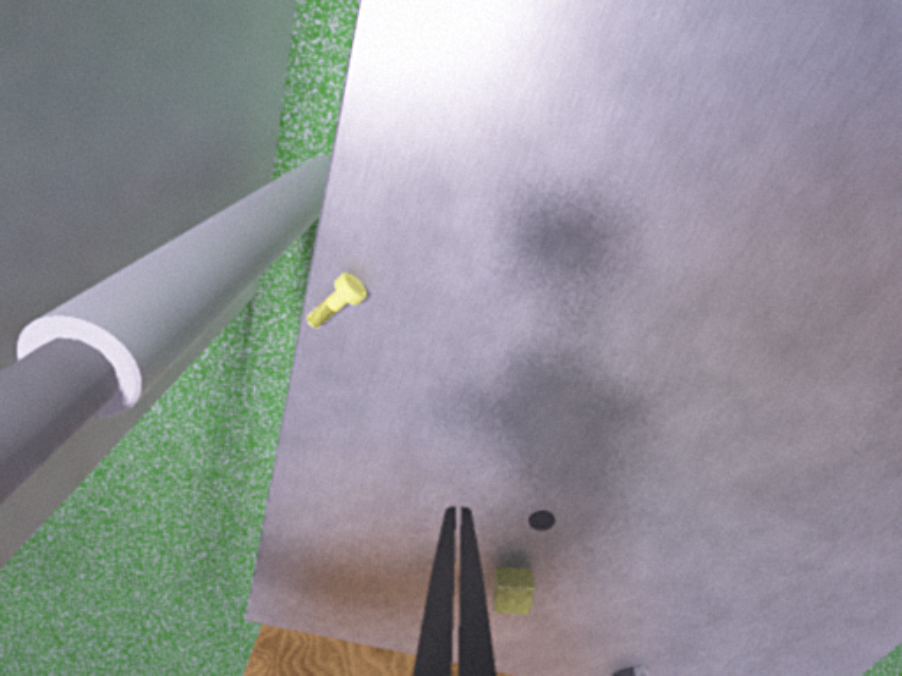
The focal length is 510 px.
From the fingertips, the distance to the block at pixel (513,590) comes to 42 cm.
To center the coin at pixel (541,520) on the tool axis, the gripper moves 7 cm right and 27 cm down.
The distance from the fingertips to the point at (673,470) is 38 cm.
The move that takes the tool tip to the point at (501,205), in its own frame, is 2 cm right, 2 cm up and 25 cm forward.
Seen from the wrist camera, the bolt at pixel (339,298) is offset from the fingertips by 9 cm left.
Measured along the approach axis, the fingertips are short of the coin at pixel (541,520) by 25 cm.
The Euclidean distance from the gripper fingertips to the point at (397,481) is 34 cm.
